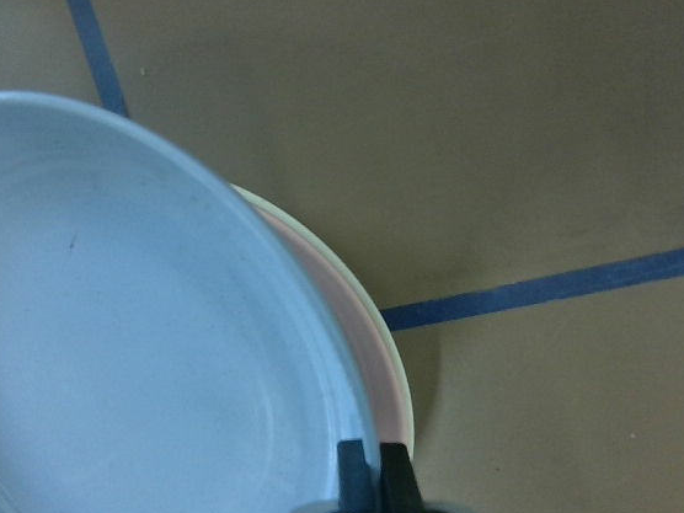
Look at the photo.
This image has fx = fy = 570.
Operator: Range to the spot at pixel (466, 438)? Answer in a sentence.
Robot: The spot at pixel (466, 438) appears at a camera distance of 233 mm.
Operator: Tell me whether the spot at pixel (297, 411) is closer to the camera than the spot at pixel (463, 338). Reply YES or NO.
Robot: YES
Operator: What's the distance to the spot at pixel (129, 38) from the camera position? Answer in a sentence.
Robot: From the viewpoint of this photo, the spot at pixel (129, 38) is 222 mm away.
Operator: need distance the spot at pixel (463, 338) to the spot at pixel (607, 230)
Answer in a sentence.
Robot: The estimated distance from the spot at pixel (607, 230) to the spot at pixel (463, 338) is 65 mm.
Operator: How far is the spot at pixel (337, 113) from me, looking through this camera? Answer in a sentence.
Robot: The spot at pixel (337, 113) lies at roughly 214 mm from the camera.
